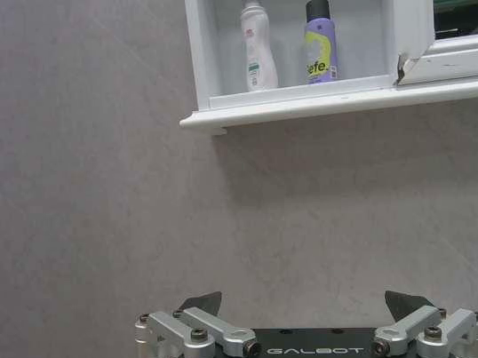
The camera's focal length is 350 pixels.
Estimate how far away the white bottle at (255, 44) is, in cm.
50.4
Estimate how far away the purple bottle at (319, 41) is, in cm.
50.7
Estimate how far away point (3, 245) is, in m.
0.69
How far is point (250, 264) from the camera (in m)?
0.63
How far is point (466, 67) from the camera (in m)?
0.44
